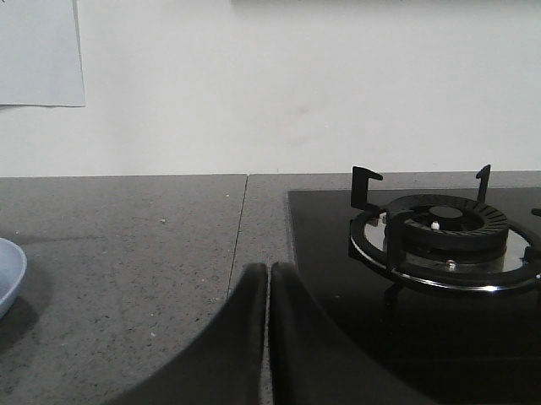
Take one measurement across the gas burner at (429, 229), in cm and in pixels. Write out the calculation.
Physical span ≈ 17.4 cm
Endpoints: (350, 229), (527, 229)
Apparent span = 527 − 350 = 177 px
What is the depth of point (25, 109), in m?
0.640
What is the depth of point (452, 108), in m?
0.659
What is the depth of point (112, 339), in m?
0.292
